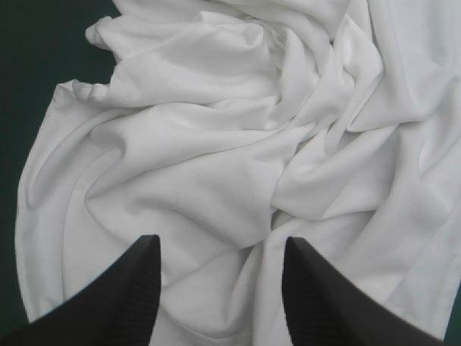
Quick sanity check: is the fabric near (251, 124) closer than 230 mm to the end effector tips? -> yes
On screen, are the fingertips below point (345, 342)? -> no
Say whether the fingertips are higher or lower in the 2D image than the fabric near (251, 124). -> lower
